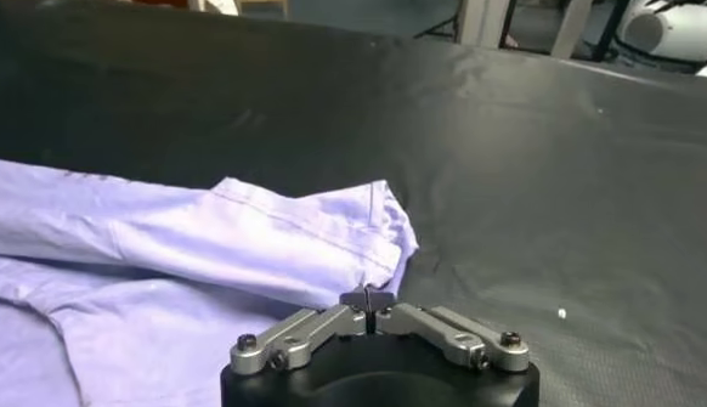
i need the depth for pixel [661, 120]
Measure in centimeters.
roughly 42.7 cm
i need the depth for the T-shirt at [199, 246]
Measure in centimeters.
roughly 25.4 cm
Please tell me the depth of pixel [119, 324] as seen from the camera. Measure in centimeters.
roughly 26.2 cm
